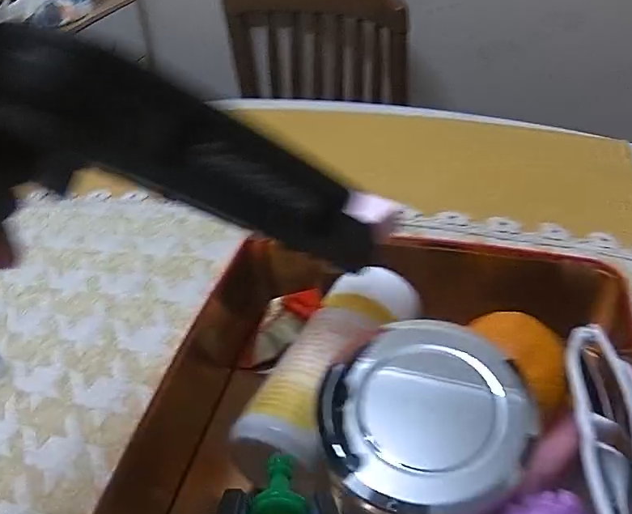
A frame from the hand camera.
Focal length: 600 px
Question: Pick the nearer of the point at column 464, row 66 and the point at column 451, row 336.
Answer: The point at column 451, row 336.

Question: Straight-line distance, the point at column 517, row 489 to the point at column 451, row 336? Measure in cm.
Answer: 5.8 cm.

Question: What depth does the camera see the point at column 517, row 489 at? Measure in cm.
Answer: 17.4 cm.

